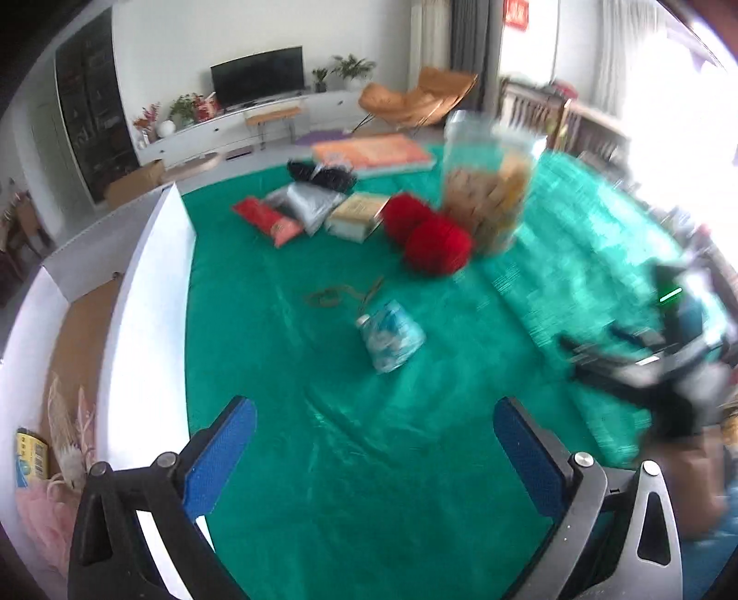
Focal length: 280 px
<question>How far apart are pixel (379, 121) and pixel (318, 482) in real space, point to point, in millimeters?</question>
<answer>approx 2952 mm</answer>
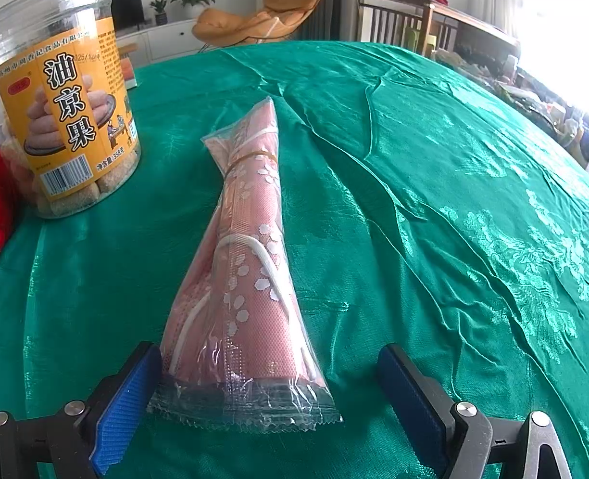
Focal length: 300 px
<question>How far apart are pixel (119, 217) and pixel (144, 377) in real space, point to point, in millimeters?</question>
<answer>approx 179 mm</answer>
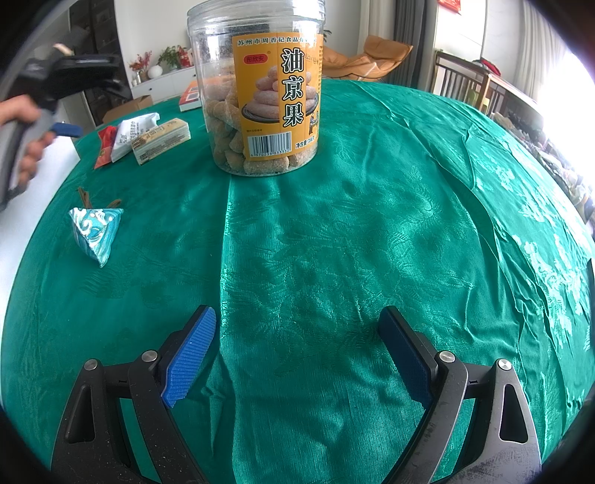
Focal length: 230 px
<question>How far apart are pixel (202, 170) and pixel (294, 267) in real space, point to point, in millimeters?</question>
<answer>approx 157 mm</answer>
